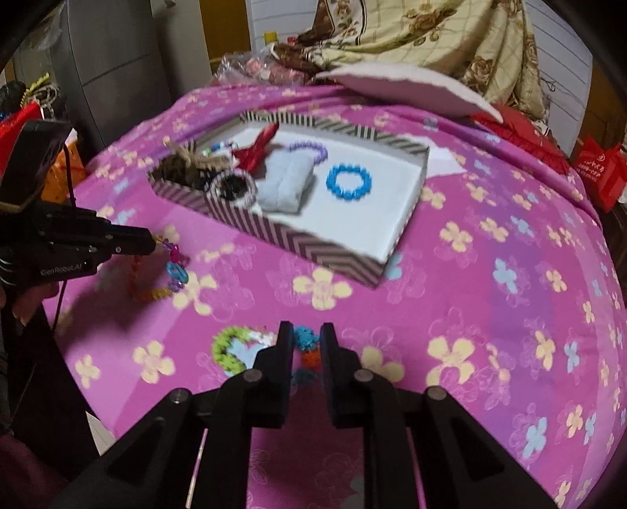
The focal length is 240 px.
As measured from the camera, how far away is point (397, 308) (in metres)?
0.18

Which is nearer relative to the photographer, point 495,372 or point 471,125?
point 495,372

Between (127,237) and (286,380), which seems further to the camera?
(127,237)

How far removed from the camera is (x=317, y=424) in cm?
13.2

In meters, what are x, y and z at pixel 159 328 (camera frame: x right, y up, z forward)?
(-0.124, -0.053, 0.177)

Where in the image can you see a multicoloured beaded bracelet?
(231, 348)

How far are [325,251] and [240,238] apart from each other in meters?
0.09

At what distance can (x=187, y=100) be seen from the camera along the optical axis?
610 millimetres

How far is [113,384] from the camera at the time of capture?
0.14 m

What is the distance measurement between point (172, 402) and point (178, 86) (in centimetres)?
205.7

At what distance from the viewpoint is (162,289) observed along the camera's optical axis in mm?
199

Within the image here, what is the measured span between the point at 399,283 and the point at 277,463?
0.551 ft

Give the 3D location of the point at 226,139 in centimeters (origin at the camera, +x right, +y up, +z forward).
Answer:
(-13.6, 22.9, 37.0)

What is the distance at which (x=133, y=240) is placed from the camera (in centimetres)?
16.7

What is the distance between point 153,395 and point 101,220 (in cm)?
15.9

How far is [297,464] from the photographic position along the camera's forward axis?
0.12 meters

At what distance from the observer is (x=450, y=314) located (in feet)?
0.56

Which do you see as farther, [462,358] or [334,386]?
[462,358]
